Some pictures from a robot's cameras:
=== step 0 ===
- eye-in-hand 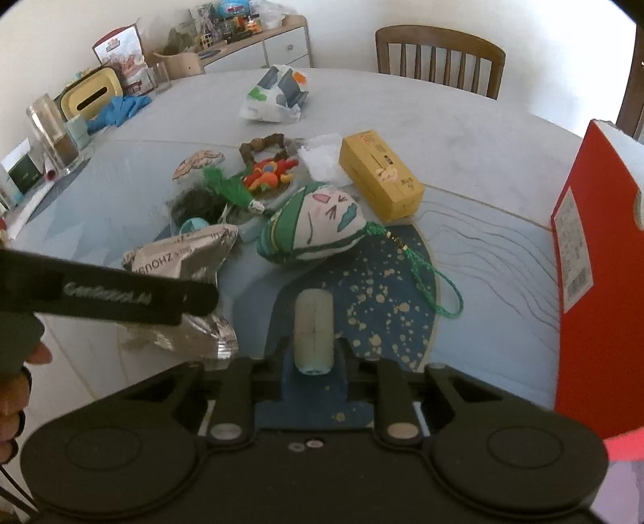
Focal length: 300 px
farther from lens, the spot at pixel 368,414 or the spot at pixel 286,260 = The spot at pixel 286,260.
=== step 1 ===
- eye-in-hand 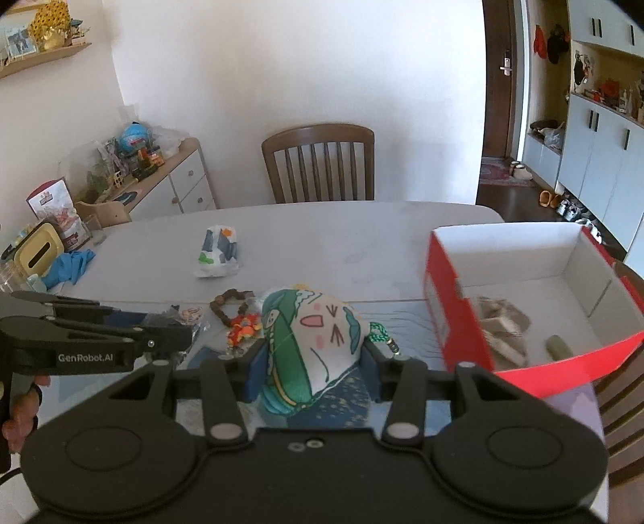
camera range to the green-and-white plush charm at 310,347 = 131 mm.
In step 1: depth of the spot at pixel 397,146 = 1171 mm.
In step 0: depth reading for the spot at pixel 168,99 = 548 mm.
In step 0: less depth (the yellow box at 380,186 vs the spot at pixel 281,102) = The yellow box at 380,186.
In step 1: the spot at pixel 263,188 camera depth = 1356 mm.
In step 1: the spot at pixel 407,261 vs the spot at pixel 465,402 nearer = The spot at pixel 465,402.
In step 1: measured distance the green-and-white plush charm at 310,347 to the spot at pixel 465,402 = 76 mm.
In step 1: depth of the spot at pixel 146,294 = 501 mm.
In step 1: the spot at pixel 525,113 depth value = 2009 mm.
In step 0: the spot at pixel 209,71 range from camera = 656 mm.
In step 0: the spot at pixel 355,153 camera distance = 230 mm.
